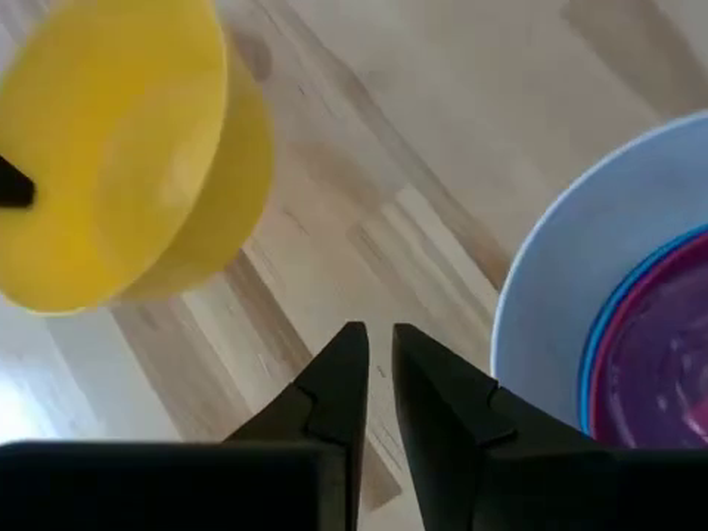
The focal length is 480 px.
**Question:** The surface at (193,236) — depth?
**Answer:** 5.6 inches

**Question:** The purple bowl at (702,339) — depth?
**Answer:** 7.0 inches

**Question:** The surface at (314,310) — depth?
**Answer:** 9.3 inches

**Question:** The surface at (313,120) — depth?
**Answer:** 9.5 inches

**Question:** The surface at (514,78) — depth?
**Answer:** 8.6 inches

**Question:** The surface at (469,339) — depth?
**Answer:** 8.5 inches

